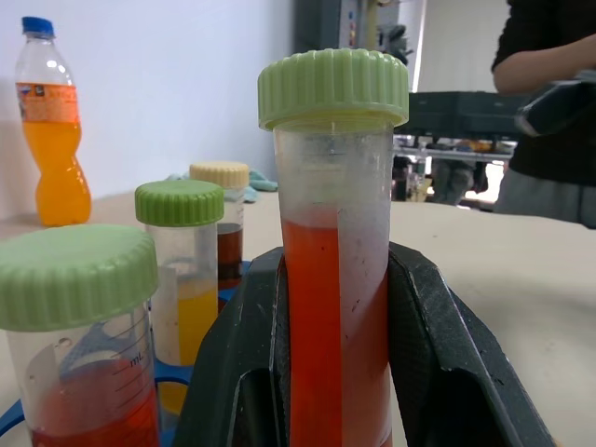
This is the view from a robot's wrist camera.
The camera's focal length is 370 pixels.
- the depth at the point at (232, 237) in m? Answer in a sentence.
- It's 0.215 m away.
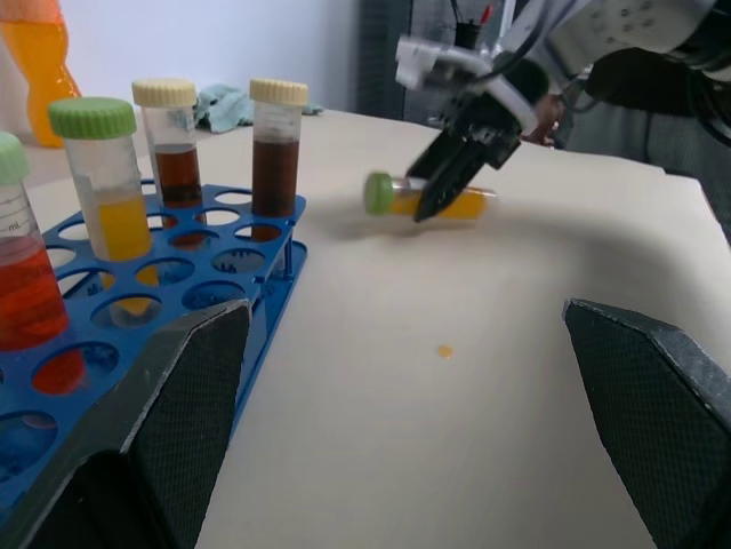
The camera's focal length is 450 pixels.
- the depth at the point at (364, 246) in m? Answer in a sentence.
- It's 0.348 m away.
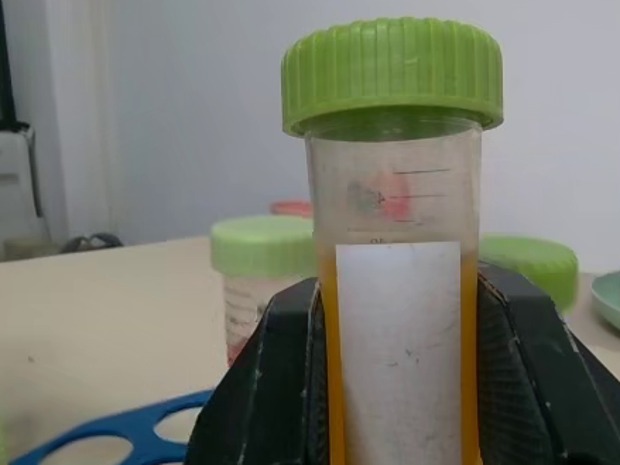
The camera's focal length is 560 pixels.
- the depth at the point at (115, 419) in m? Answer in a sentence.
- It's 0.193 m away.
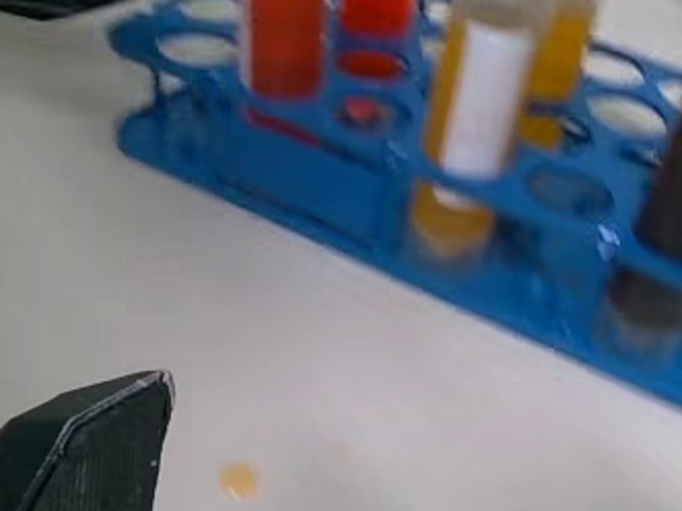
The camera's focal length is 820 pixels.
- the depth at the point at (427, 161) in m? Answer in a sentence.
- It's 0.250 m away.
